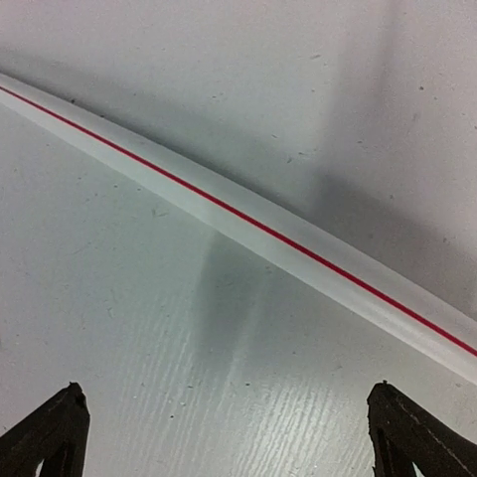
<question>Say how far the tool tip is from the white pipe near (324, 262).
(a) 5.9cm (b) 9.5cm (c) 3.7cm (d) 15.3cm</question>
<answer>b</answer>
